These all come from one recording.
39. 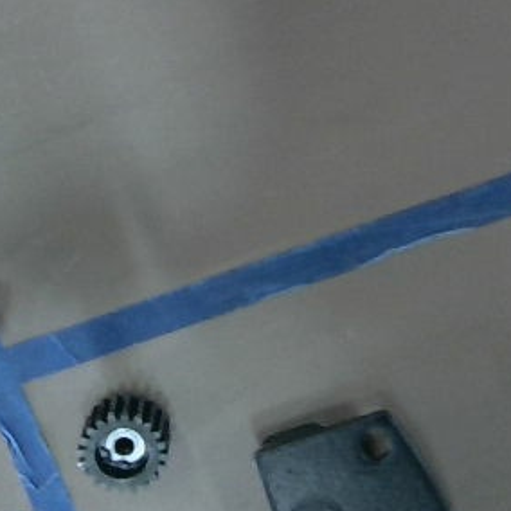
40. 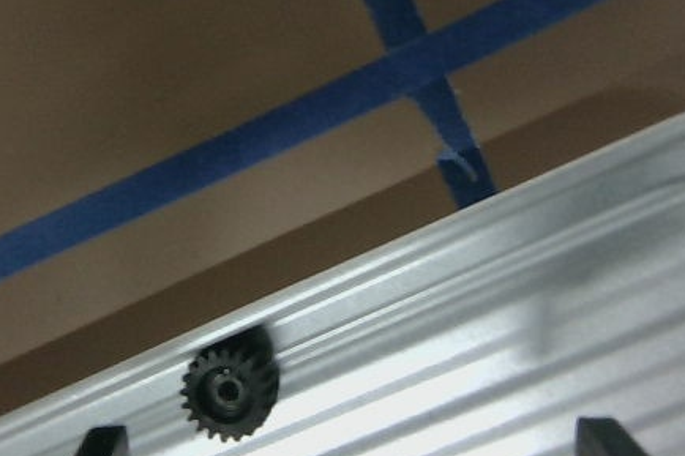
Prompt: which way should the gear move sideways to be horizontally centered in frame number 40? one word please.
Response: right

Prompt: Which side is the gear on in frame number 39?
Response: left

